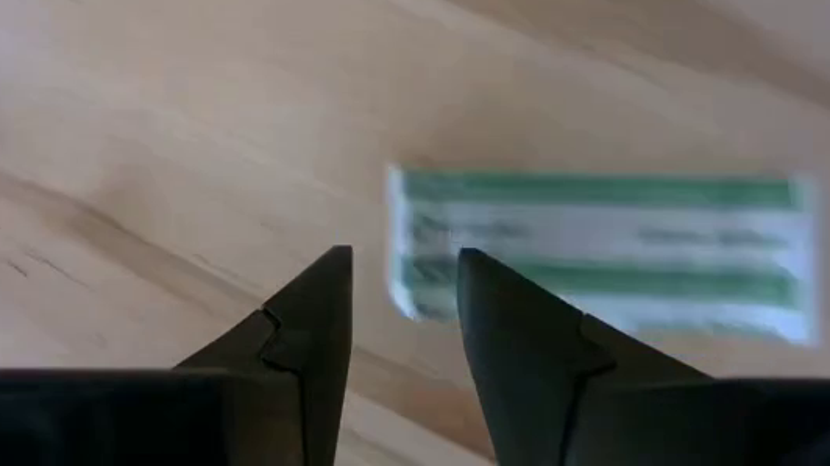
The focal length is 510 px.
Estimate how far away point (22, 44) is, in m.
0.133
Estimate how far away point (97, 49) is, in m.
0.129
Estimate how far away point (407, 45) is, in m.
0.117
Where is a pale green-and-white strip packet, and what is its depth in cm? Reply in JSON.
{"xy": [606, 251], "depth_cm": 11.1}
